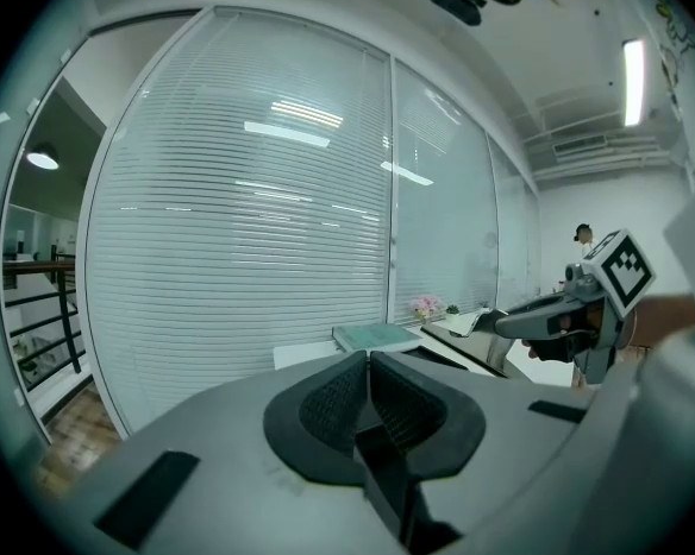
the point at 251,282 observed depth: 19.3 inches.
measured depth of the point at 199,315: 17.1 inches.
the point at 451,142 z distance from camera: 32.2 inches.
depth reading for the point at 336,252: 23.2 inches.
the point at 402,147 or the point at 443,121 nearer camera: The point at 402,147.
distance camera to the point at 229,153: 16.8 inches.
